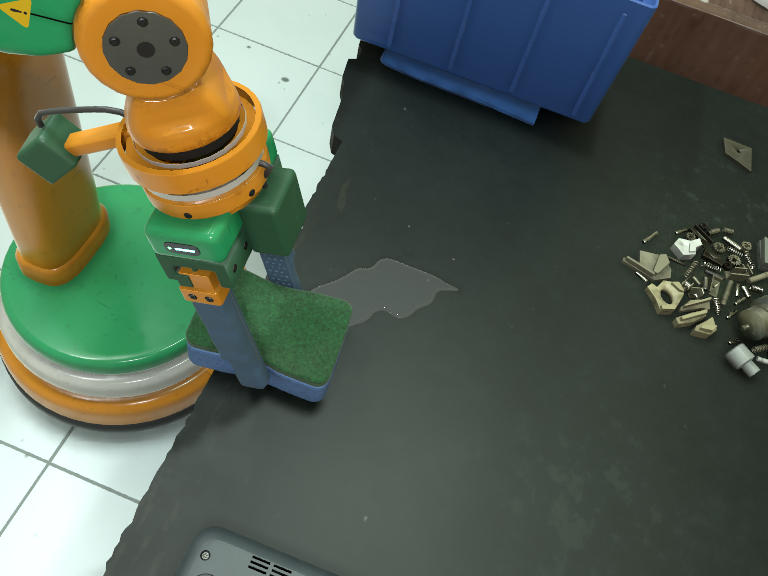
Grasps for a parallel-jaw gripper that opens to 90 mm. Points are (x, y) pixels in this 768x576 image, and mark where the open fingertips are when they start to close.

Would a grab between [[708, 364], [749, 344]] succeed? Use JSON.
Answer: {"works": true}

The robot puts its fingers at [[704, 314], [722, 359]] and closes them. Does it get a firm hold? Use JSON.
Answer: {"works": false, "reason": "finger_hits_object"}

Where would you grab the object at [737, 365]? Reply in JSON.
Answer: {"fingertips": [[703, 371], [767, 356]]}

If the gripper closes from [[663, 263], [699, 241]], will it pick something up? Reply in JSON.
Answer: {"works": false, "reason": "blocked"}

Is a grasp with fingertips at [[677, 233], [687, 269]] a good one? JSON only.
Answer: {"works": true}

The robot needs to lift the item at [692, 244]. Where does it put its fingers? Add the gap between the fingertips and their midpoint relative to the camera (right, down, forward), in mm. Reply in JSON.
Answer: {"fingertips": [[660, 237], [706, 264]], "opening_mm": 42, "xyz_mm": [251, -31, 601]}

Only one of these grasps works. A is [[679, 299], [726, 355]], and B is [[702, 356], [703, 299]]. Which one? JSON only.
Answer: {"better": "B", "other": "blocked"}

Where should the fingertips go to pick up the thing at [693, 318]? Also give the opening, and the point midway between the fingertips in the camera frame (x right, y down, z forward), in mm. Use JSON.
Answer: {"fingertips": [[684, 309], [708, 345]], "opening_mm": 34, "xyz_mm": [243, 31, 558]}

